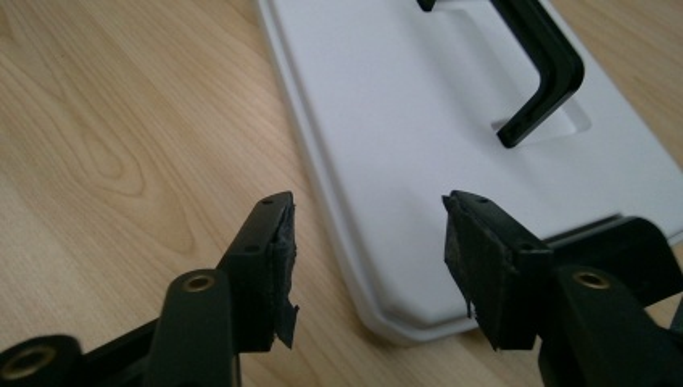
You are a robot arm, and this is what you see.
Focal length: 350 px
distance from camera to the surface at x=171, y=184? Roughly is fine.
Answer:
16 cm
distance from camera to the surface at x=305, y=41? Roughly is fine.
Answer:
18 cm
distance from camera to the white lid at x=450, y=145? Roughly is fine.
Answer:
16 cm
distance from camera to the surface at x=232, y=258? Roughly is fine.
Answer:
7 cm
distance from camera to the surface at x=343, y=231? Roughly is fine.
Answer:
15 cm
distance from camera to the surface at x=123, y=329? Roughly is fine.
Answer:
13 cm
